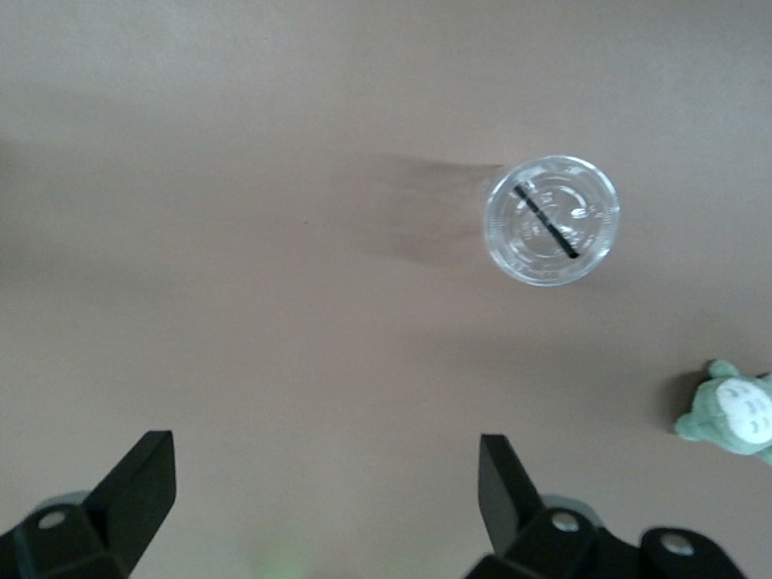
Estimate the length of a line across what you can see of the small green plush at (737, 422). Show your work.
Actual size ≈ 7.7 cm
Opposite edges: (730, 449), (751, 377)
Apparent size = √((751 - 730)² + (449 - 377)²) = 75 px
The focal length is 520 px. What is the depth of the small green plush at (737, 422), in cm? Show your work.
Depth = focal length × actual size / apparent size = 520 × 7.7 / 75 = 53.4 cm
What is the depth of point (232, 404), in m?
0.587
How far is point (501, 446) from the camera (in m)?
0.137
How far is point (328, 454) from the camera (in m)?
0.600
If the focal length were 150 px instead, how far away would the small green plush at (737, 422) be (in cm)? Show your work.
Depth = focal length × actual size / apparent size = 150 × 7.7 / 75 = 15.4 cm
